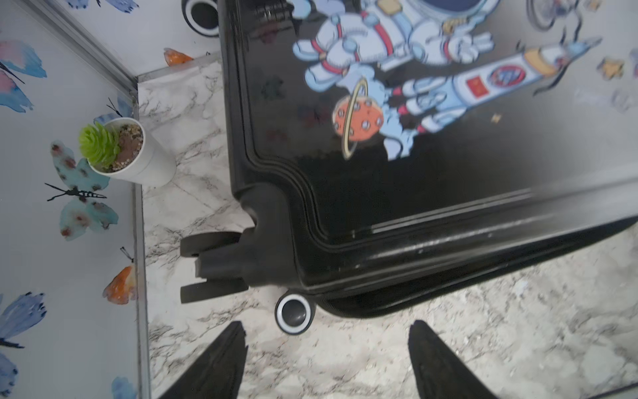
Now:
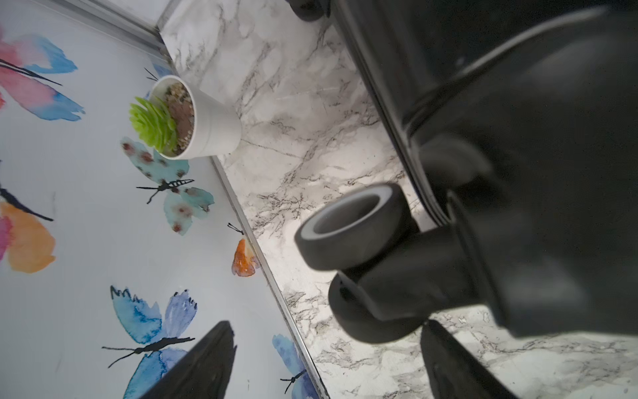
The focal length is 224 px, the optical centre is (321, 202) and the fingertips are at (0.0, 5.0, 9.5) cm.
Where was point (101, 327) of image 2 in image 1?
out of view
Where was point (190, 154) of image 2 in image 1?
[119, 176]
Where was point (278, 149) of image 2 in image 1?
[199, 198]
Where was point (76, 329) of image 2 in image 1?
out of view
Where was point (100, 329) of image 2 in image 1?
out of view
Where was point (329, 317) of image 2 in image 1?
[187, 355]
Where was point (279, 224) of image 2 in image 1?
[174, 257]
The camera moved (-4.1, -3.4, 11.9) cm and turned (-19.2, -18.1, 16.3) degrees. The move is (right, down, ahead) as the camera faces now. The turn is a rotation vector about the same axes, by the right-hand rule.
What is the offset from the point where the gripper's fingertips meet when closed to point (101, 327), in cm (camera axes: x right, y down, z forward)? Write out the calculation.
Match in image 1: out of view, so can't triangulate
Estimated depth ≈ 22.6 cm
Right of the camera ≈ -22.4 cm
Down from the camera ≈ 11.8 cm
From the fingertips = (right, down, depth) − fingertips = (-22.4, 11.8, 22.6) − (0.0, 5.0, 9.5) = (-22.4, 6.8, 13.1) cm
Is that point where the fingertips would close? no
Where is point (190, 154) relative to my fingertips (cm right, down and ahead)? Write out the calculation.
Match in image 1: (119, 176)
Lens distortion: small
Without the rotation = (119, 176) rotated by (19.2, 18.1, -16.3) degrees = (206, 151)
Disparity in x = 206 − 190 = 16 px
Pixels from centre = 206 − 321 = -115 px
Depth = (focal length × move right − pixels from centre × move ahead) ÷ disparity = (224 × (-4.1) − (-115) × 11.9) ÷ 16 = (-918.4 − (-1368.5)) ÷ 16 = 450.1 ÷ 16 = 28.1 cm
Right of the camera ≈ -16.4 cm
Down from the camera ≈ -5.6 cm
From the fingertips = (right, down, depth) − fingertips = (-16.4, -5.6, 28.1) − (0.0, 5.0, 9.5) = (-16.4, -10.6, 18.6) cm
Is that point where the fingertips would close? no
